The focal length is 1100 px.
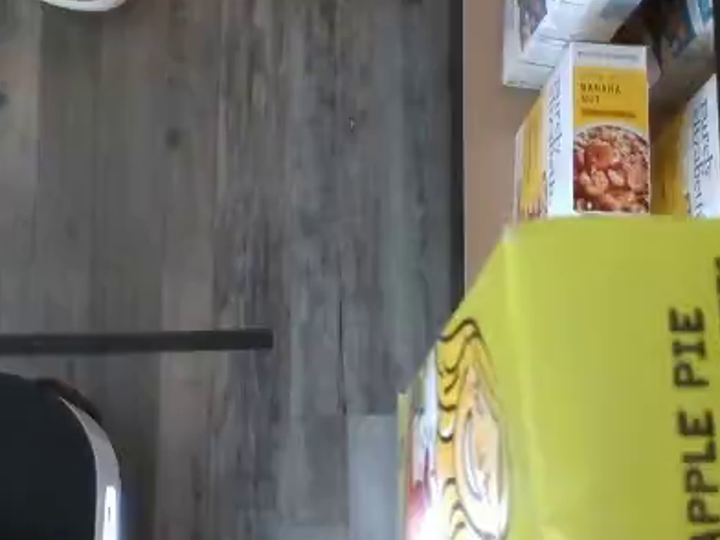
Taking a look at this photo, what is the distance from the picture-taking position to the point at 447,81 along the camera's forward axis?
110.5 centimetres

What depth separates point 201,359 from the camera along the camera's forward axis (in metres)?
1.025

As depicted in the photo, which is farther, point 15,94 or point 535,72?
point 15,94

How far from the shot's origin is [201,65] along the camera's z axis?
3.589ft

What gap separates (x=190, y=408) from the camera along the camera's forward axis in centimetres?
101.4

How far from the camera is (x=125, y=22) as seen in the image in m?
1.101

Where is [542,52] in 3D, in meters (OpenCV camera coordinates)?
(0.156, -0.185, 0.946)

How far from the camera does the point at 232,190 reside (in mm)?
1065

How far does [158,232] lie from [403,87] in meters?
0.278

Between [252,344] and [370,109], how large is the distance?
0.260 metres

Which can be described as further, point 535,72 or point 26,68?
point 26,68

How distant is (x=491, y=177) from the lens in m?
1.006

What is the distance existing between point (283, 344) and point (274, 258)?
83 millimetres

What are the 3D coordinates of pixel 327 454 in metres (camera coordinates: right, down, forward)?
(-0.030, 0.169, 1.011)

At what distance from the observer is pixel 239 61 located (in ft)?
3.600

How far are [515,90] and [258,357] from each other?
343 mm

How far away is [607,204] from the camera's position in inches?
31.40

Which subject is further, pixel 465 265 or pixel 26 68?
pixel 26 68

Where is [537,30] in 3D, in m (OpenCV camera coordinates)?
(0.145, -0.196, 0.911)

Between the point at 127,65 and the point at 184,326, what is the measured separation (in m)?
0.264

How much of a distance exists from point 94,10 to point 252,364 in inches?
14.51
